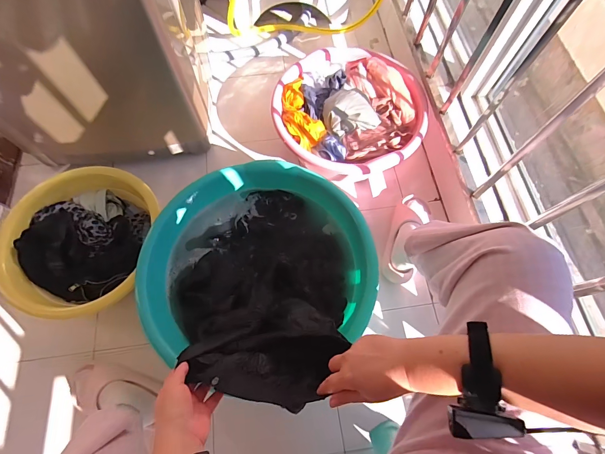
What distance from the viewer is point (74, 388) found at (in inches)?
29.86

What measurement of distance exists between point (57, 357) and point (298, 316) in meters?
0.659

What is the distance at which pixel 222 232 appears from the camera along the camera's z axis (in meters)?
0.806

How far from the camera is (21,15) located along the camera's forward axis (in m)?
0.923

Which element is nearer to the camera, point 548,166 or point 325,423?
point 325,423

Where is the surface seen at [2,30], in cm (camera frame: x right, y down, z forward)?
(-85.0, -55.7, 90.0)

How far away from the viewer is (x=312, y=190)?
80.5 centimetres

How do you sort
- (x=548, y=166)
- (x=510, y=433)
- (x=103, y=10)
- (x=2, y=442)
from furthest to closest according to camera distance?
(x=548, y=166), (x=103, y=10), (x=2, y=442), (x=510, y=433)

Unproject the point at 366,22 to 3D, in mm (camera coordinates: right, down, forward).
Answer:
(236, -759, 1177)

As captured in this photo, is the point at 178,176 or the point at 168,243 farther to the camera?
the point at 178,176

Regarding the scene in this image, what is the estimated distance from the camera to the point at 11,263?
0.765 metres

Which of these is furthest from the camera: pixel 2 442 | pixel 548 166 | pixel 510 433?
pixel 548 166

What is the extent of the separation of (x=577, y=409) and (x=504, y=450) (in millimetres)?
129

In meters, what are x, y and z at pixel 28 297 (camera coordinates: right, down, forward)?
(-0.631, 0.161, 0.731)

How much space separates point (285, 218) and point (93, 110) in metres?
0.532

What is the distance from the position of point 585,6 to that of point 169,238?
164.6 cm

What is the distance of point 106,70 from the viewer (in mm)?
913

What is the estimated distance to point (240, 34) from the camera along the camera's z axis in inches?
45.90

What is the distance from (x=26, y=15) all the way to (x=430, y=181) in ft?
4.304

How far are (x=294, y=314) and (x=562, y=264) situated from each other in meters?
0.455

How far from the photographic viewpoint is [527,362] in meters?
0.304

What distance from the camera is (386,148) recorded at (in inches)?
33.79
